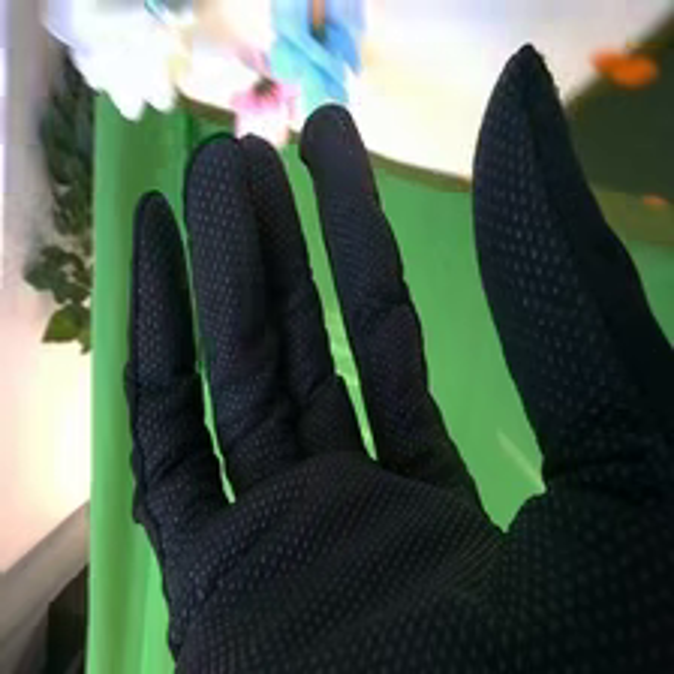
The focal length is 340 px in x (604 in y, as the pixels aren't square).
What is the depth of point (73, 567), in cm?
324.1
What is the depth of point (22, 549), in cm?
274.1
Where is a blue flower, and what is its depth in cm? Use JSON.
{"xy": [320, 67], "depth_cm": 16.7}
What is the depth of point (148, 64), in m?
0.168
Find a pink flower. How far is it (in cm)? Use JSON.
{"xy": [266, 109], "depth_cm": 23.4}
